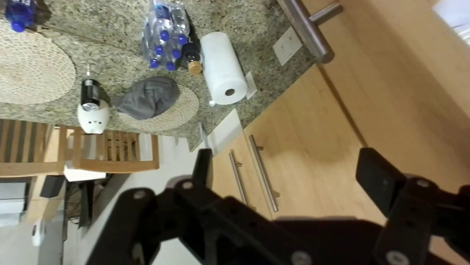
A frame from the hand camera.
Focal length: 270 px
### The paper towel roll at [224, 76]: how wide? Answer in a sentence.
My estimate is 5.9 inches.

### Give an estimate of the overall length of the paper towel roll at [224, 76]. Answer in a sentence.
It measures roughly 12.5 inches.

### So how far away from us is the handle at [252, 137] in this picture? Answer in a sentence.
I'd say 28.4 inches.

